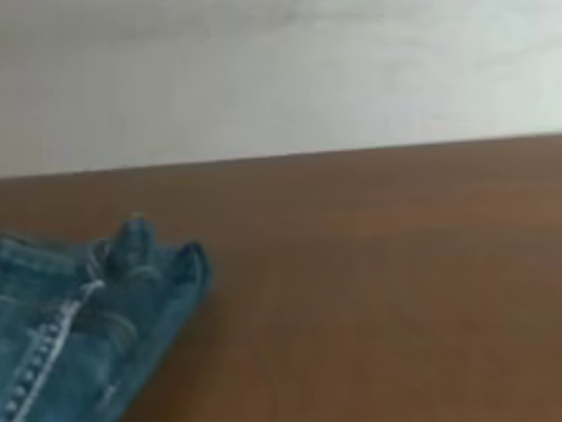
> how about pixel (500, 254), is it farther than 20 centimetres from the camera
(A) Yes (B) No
(A) Yes
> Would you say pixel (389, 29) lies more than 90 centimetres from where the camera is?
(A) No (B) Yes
(A) No
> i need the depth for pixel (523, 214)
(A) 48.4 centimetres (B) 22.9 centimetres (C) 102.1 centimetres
(A) 48.4 centimetres
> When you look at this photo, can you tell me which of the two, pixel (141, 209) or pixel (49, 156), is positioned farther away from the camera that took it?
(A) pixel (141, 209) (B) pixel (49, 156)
(B) pixel (49, 156)
